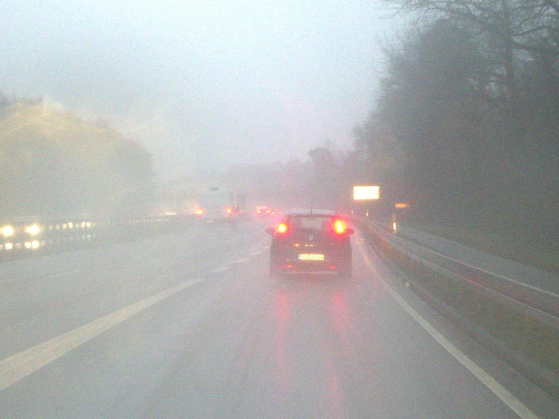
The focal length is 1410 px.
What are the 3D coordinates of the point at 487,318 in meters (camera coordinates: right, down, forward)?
(2.69, 1.40, 18.15)

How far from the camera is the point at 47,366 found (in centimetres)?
1332

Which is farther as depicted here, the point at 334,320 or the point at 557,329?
the point at 334,320

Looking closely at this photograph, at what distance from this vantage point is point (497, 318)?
706 inches

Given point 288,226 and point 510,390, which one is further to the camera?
point 288,226

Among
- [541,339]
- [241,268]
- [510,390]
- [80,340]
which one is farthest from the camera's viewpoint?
[241,268]

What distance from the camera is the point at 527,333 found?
51.2 ft

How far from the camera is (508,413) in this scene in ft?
35.7

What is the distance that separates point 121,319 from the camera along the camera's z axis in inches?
721

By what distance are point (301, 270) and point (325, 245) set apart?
68cm

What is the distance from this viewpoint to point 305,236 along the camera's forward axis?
1076 inches

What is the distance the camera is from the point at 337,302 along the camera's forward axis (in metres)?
27.3

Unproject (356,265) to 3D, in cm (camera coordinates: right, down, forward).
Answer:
(149, 109, 2729)

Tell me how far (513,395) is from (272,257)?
52.4 feet

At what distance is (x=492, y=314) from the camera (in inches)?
712

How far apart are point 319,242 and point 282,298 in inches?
51.0

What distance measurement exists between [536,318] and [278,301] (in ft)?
33.6

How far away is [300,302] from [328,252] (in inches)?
43.4

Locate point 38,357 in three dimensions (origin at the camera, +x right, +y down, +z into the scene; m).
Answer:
(-2.39, 1.46, 14.03)

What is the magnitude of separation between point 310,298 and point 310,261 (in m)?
0.72

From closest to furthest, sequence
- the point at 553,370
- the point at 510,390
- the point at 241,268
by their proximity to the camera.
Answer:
1. the point at 510,390
2. the point at 553,370
3. the point at 241,268

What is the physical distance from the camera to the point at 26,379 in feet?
40.3

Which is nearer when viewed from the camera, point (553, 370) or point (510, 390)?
point (510, 390)
